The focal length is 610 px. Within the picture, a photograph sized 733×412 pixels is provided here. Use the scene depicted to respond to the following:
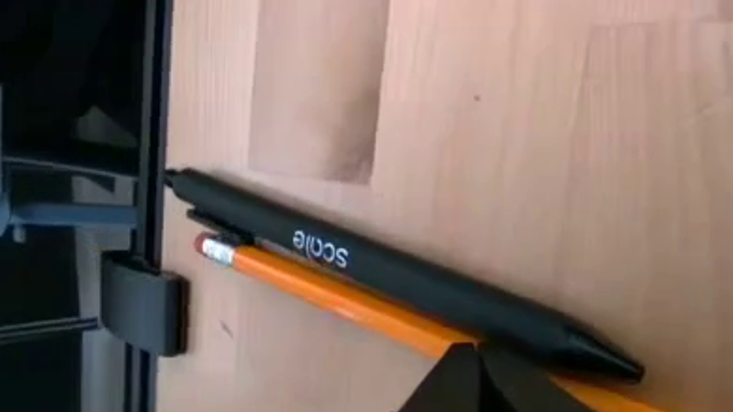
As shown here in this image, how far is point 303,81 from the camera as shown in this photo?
0.159 meters

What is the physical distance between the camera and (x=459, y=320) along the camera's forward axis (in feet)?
0.368

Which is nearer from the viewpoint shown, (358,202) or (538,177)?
(538,177)

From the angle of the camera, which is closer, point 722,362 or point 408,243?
point 722,362

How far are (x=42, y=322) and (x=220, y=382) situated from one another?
2.051m

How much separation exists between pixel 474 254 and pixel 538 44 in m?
0.042

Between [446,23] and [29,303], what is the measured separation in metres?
2.127

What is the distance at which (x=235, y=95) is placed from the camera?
181 millimetres

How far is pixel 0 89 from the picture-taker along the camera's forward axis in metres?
0.570

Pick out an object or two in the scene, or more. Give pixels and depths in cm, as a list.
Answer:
- pink eraser (200, 241): 17.4 cm

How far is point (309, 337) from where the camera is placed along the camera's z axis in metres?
0.157

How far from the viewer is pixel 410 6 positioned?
0.134m

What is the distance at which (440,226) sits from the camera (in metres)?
0.127

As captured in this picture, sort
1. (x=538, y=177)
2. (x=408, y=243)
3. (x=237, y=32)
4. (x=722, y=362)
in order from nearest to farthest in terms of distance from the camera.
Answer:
1. (x=722, y=362)
2. (x=538, y=177)
3. (x=408, y=243)
4. (x=237, y=32)

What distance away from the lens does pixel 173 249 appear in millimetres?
204

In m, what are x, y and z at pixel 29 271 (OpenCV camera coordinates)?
(-1.029, 0.206, 1.932)

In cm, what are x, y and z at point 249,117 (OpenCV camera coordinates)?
(-3.2, -2.4, 17.6)

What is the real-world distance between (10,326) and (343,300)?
83.39 inches
